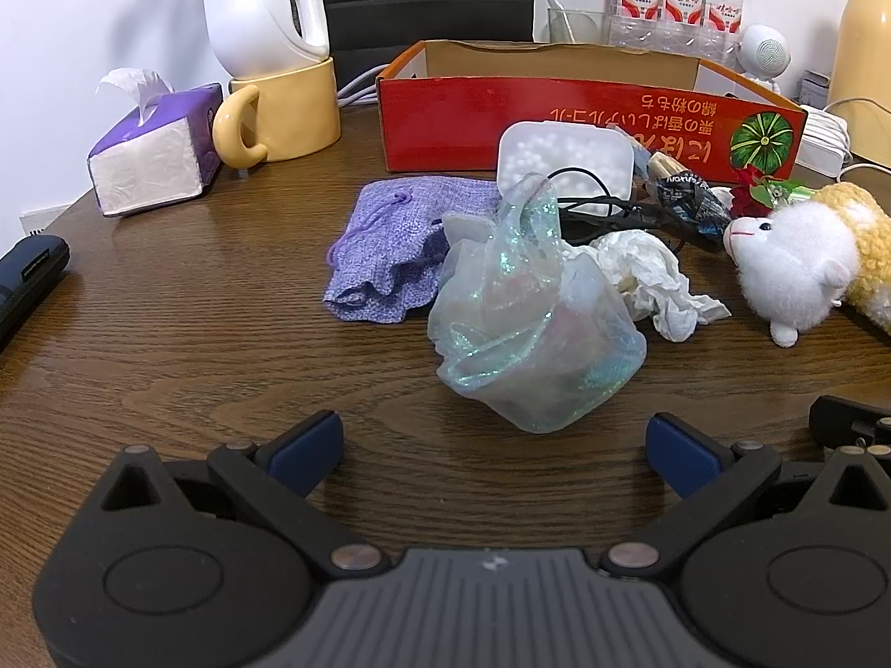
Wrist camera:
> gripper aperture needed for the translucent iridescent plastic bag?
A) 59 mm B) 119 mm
A
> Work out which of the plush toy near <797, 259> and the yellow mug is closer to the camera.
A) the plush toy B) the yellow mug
A
